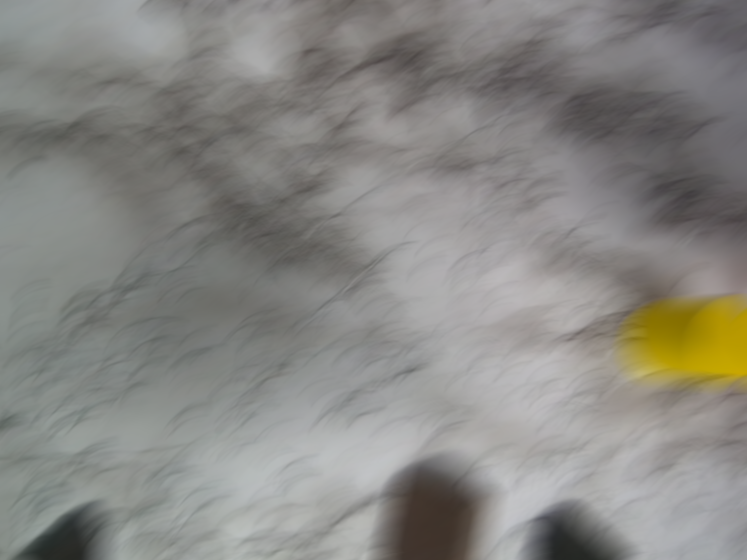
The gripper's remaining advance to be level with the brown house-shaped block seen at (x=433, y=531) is 1.8 inches.
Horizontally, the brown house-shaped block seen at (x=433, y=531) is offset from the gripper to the right.
